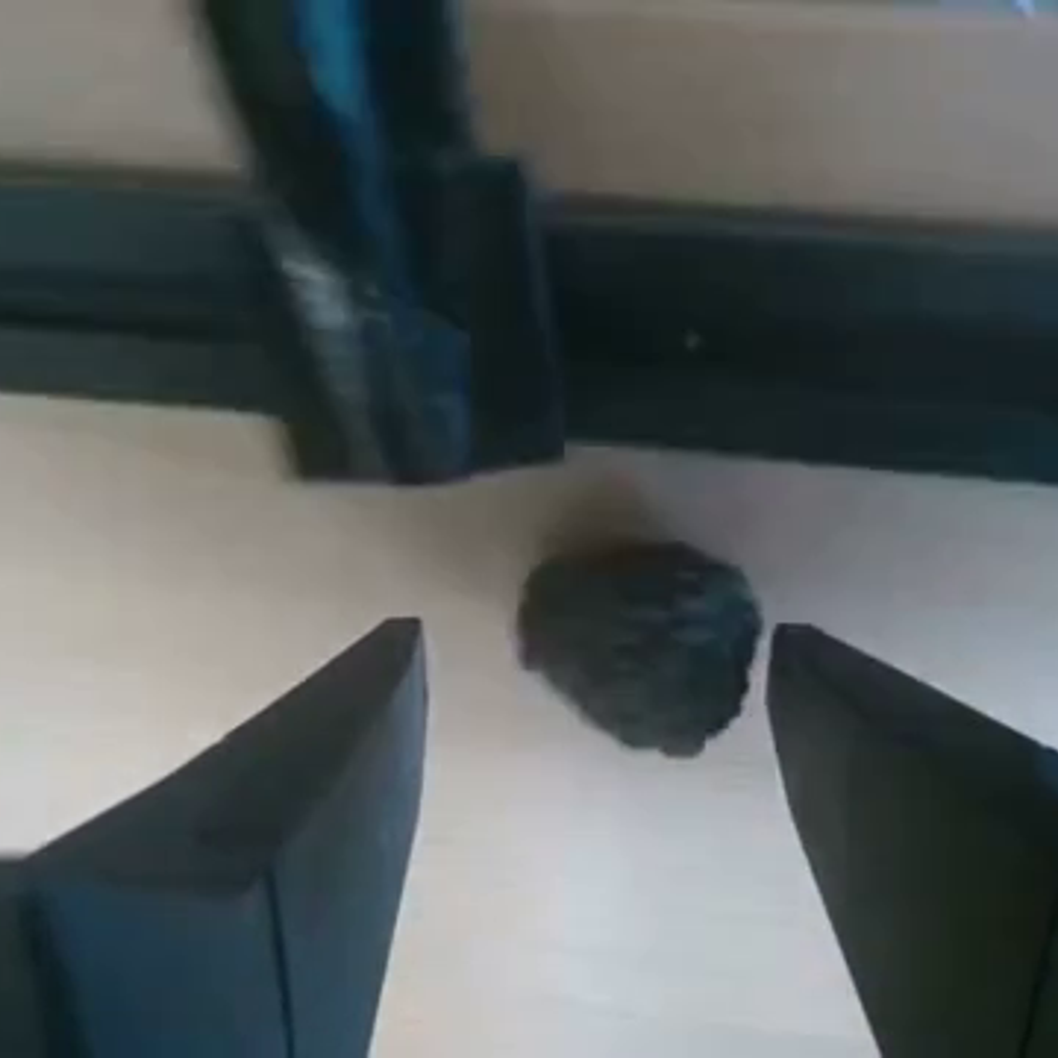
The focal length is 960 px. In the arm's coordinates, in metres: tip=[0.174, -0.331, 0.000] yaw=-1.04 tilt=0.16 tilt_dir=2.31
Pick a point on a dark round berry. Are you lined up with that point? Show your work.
Dark round berry: pixel (642, 645)
Going straight down, the gripper lands at: (609, 694)
Error right in the image: about 0.004 m
Error up in the image: about 0.008 m
Image right, in the arm's axes = (cos(yaw), sin(yaw)) = (cos(-1.04), sin(-1.04)) = (0.506, -0.862)
Image up, in the arm's axes = (-sin(yaw), cos(yaw)) = (0.862, 0.506)
Move = error right * image right + error up * image up = 0.004 * (0.506, -0.862) + 0.008 * (0.862, 0.506) = (0.009, 0.001) m
Goal = tip + move = (0.174, -0.331) + (0.009, 0.001) = (0.183, -0.330) m
Distance to move = sqrt(0.009^2 + 0.001^2) = 0.009 m
Lined up (within 0.02 m)? 0.009 < 0.02, so yes
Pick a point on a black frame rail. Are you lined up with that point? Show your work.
Black frame rail: pixel (174, 289)
Going straight down, the gripper lands at: (609, 694)
Error right in the image: about -0.040 m
Error up in the image: about 0.046 m
Image right, in the arm's axes = (cos(yaw), sin(yaw)) = (cos(-1.04), sin(-1.04)) = (0.506, -0.862)
Image up, in the arm's axes = (-sin(yaw), cos(yaw)) = (0.862, 0.506)
Move = error right * image right + error up * image up = -0.040 * (0.506, -0.862) + 0.046 * (0.862, 0.506) = (0.019, 0.058) m
Goal = tip + move = (0.174, -0.331) + (0.019, 0.058) = (0.193, -0.273) m
Distance to move = sqrt(0.019^2 + 0.058^2) = 0.061 m
Lined up (within 0.02 m)? 0.061 >= 0.02, so no
